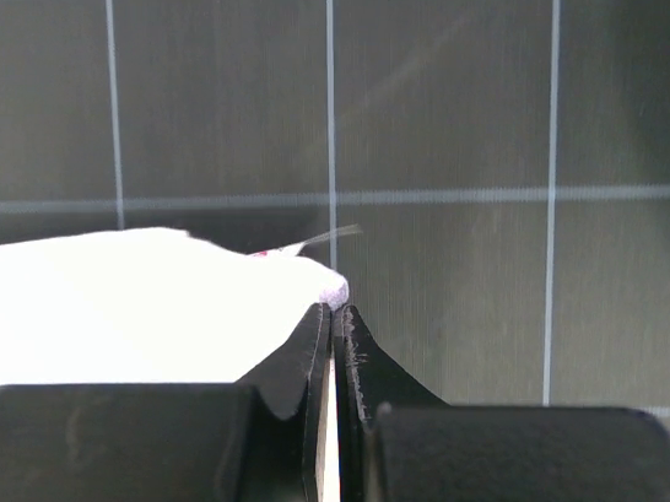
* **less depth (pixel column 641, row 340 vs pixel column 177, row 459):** pixel column 177, row 459
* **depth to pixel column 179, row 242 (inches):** 9.5
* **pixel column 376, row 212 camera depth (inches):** 9.2
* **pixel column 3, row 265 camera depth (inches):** 9.8
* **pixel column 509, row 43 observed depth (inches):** 8.7
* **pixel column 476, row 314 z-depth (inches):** 9.2
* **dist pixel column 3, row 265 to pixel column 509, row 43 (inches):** 10.8
